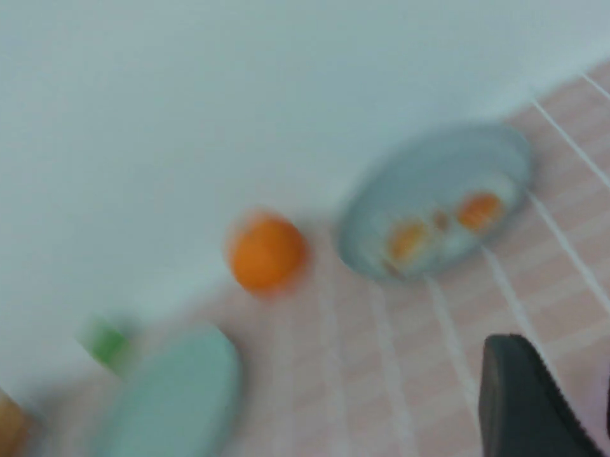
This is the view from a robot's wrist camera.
Operator: How much farther from the viewer is the spot at pixel (1, 191) than the spot at pixel (377, 248)? Report lengths in centimeters.
Robot: About 11.1 centimeters.
Operator: What is the distance between the camera and the spot at pixel (81, 193)? Report lengths in centimeters.
Robot: About 60.6 centimeters.
Operator: How far into the scene is the spot at pixel (135, 50), counting from the camera? Report lengths in centimeters.
Robot: About 52.3 centimeters.
Operator: please estimate depth for the spot at pixel (335, 22)
Report lengths in centimeters.
Robot: About 50.5 centimeters.
Operator: Between the spot at pixel (406, 257) and the spot at pixel (73, 105), which is nearer the lens?
Robot: The spot at pixel (406, 257).
